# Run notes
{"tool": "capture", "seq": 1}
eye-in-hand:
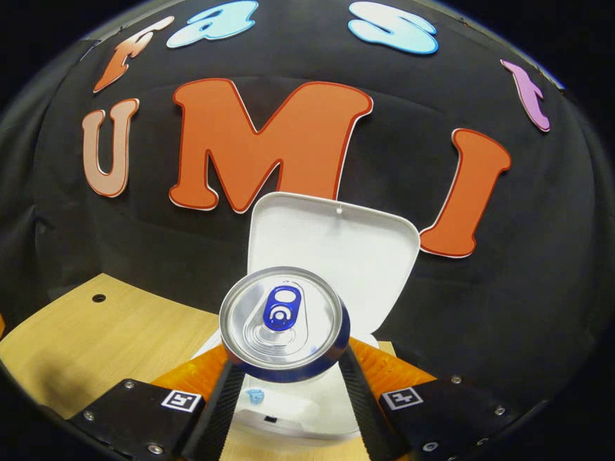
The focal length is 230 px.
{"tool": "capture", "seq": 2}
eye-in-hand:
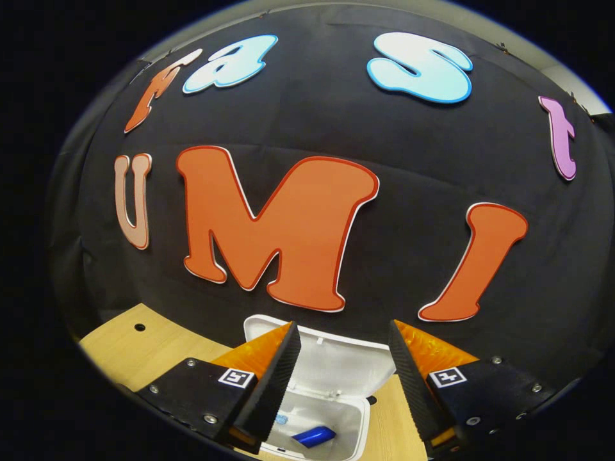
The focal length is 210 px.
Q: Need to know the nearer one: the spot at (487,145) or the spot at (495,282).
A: the spot at (487,145)
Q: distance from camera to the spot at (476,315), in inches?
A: 11.6 in
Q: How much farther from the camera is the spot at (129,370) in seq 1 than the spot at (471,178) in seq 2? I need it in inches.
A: 2.0 in
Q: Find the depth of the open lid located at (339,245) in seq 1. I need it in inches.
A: 9.2 in
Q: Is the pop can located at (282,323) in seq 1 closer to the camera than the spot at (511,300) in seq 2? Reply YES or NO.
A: YES
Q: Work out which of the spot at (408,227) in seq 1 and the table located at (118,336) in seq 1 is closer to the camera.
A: the spot at (408,227) in seq 1
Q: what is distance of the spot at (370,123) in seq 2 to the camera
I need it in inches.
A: 9.1 in
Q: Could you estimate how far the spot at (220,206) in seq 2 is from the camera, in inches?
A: 12.1 in
